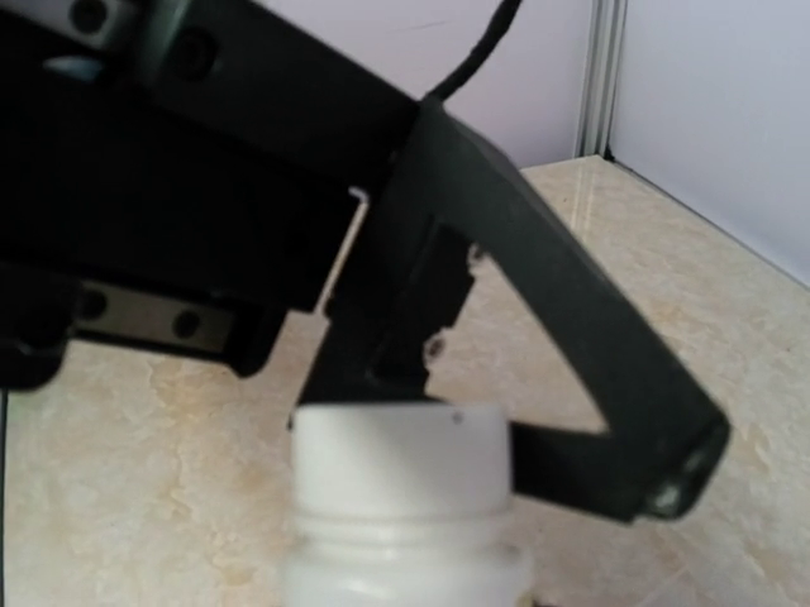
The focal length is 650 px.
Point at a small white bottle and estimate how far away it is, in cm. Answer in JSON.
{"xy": [403, 487], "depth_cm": 6.9}
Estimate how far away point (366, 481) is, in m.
0.069
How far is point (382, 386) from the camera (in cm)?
11.6
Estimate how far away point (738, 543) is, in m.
0.356
